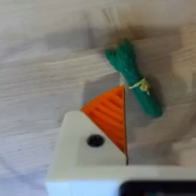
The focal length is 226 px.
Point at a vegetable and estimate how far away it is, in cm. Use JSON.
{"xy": [134, 80], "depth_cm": 27.0}
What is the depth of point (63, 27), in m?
0.278
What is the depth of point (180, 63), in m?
0.294
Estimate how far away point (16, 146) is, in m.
0.288
